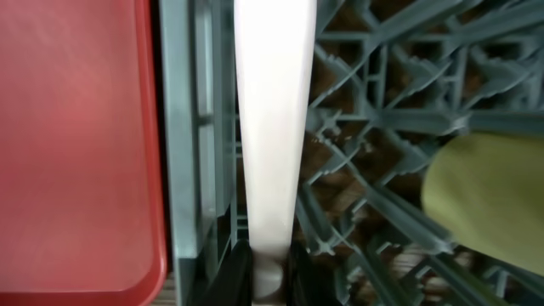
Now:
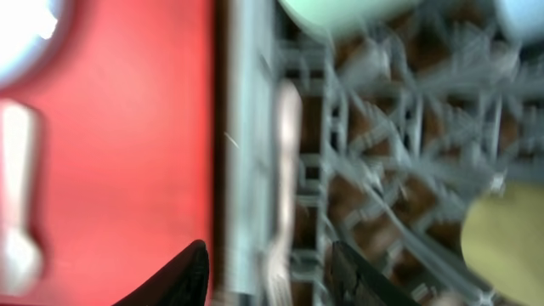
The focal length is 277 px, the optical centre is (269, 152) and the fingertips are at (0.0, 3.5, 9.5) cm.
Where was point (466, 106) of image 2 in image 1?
[431, 56]
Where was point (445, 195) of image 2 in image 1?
[408, 150]
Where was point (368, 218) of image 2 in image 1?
[329, 174]
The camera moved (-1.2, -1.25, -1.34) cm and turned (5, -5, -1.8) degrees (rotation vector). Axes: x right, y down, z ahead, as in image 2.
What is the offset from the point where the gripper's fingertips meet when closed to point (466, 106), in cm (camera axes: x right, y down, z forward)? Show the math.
Match in image 1: (431, 56)
Lens distortion: small
With the camera's turn undone = (431, 56) rotated by (-5, 5, 1.8) degrees = (463, 83)
Parallax in y = 83 - 106 = -23 px
Pixels from centre = 83 - 152 = -69 px
Depth = (focal length × move down - pixels from centre × move ahead) / parallax = (277 × (-1.25) - (-69) × (-1.34)) / (-23) = (-346.25 - 92.46) / (-23) = -438.71 / (-23) = 19.1 cm
Right of the camera ≈ 13.8 cm
Down from the camera ≈ -3.2 cm
From the fingertips = (right, down, depth) - fingertips = (13.8, -3.2, 19.1) - (0.0, 3.5, 9.5) = (13.8, -6.7, 9.6) cm
Between the fingers? no
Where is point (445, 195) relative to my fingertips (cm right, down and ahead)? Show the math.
Match in image 1: (408, 150)
Lens distortion: small, but the point shifts too little to triangulate reliably
Depth ≈ 19.8 cm
Right of the camera ≈ 12.8 cm
Down from the camera ≈ 3.2 cm
From the fingertips = (right, down, depth) - fingertips = (12.8, 3.2, 19.8) - (0.0, 3.5, 9.5) = (12.8, -0.3, 10.3) cm
Between the fingers? no
